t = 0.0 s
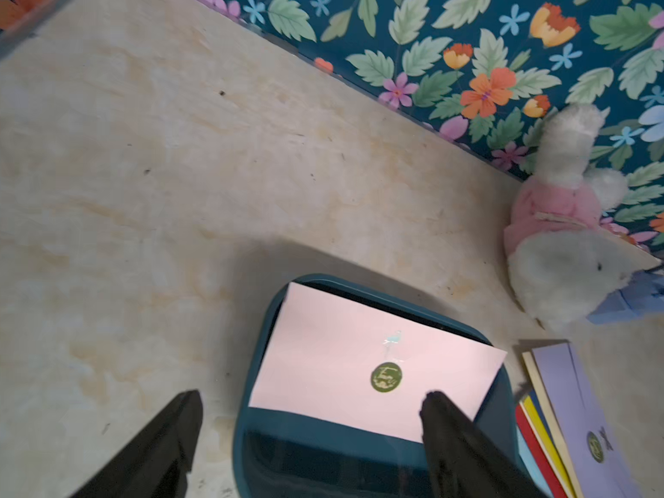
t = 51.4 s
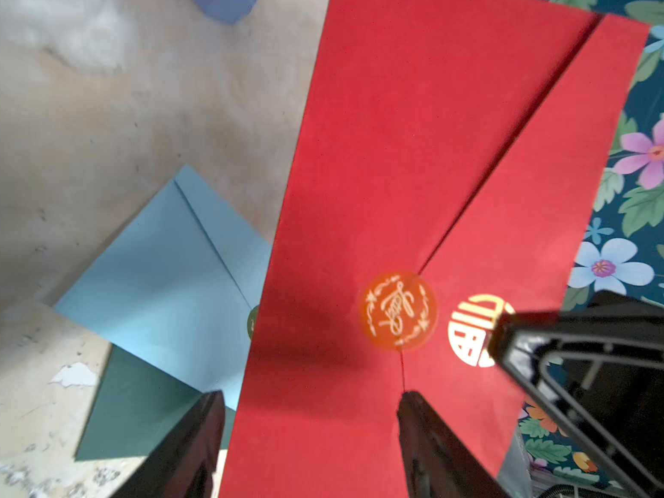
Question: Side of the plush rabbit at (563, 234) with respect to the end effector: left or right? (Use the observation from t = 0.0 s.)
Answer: Right

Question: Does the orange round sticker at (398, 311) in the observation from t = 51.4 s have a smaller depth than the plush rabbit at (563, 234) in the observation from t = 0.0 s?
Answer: Yes

